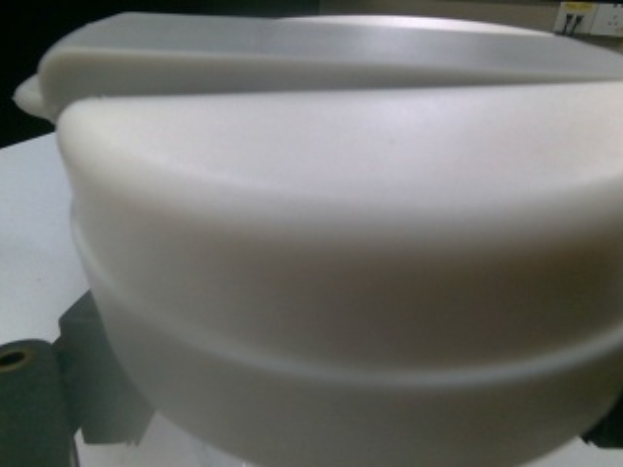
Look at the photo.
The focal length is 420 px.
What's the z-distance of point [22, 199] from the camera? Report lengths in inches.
12.2 inches
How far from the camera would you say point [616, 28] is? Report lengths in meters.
1.091 meters
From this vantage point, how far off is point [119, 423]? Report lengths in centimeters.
7.6 centimeters
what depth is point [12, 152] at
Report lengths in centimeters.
38.1 centimeters
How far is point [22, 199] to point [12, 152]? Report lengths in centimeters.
10.5 centimeters
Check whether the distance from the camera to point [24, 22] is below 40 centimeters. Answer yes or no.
no
